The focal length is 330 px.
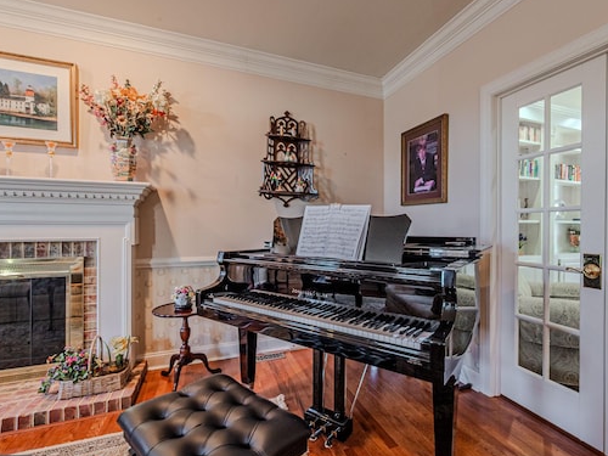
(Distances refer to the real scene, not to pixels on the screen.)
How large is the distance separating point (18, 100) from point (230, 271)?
81.1 inches

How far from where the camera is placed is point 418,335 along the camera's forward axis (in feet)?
4.41

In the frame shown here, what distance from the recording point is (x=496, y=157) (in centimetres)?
217

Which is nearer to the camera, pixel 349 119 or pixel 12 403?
pixel 12 403

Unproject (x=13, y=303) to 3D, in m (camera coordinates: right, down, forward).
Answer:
(-2.05, 0.54, 2.58)

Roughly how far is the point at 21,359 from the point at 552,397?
3581mm

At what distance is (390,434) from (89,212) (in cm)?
257

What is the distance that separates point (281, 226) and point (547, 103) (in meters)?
1.95

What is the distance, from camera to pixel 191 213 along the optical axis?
3047 mm

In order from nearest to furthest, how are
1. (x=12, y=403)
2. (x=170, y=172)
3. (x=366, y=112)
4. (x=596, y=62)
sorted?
(x=596, y=62)
(x=12, y=403)
(x=170, y=172)
(x=366, y=112)

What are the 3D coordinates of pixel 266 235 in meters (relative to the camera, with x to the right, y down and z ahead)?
(-0.34, 0.07, 3.24)

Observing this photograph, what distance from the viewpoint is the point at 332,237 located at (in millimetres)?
1860

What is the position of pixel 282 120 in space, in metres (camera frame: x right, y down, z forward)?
(-0.19, -1.06, 3.27)

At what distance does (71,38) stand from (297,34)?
176 centimetres

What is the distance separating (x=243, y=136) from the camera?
10.5 feet

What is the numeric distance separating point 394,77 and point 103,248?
305 centimetres

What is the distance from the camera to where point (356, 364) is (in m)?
2.82

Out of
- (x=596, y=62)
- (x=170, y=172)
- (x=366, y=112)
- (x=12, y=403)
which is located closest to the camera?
(x=596, y=62)

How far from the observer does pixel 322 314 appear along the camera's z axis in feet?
5.47

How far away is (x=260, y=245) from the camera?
321cm

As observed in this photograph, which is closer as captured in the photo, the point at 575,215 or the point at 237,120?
the point at 575,215

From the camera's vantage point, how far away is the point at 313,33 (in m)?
2.72
